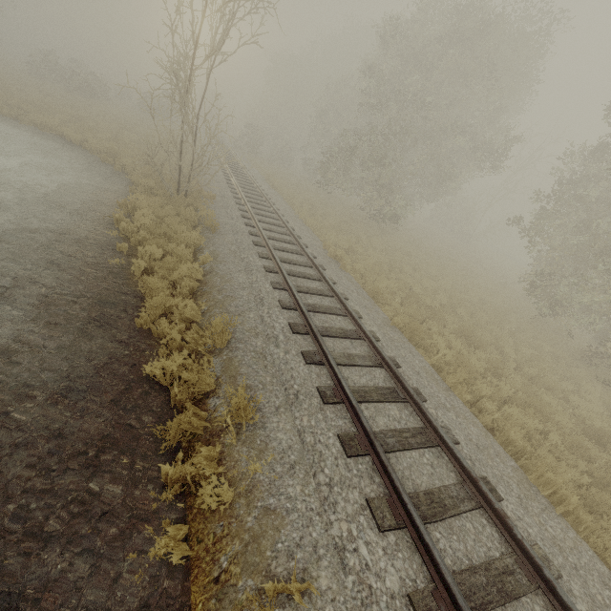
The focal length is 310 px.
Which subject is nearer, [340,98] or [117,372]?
[117,372]

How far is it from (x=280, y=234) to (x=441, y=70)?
15.9 meters

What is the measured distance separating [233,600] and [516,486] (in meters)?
5.13

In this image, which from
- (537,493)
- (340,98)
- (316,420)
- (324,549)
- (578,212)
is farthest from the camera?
(340,98)

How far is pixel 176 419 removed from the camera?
4.34 m

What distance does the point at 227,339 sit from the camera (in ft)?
19.8

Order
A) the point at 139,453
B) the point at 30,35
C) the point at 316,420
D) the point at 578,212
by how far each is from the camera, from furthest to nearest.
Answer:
the point at 30,35 > the point at 578,212 > the point at 316,420 > the point at 139,453

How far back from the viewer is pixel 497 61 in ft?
63.4

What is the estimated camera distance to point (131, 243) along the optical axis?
9.23m

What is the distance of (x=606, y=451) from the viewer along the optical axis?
8117 mm

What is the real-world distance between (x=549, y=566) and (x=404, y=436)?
2344 mm

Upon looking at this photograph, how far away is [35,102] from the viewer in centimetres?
1966

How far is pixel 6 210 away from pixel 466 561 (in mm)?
12926

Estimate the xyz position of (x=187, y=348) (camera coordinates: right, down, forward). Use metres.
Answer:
(-2.35, 0.87, 6.09)

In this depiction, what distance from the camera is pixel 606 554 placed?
16.5ft

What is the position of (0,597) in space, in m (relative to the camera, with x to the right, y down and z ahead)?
(-2.87, 2.75, 2.88)

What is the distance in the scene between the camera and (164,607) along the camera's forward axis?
10.4 feet

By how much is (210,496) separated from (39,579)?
171 cm

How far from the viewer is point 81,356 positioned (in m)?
5.38

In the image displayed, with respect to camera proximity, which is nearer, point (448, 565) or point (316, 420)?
point (448, 565)

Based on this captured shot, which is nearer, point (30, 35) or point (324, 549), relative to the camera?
point (324, 549)

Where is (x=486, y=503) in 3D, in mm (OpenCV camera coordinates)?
(2743, 3004, 4633)

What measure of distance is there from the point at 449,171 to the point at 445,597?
22266mm
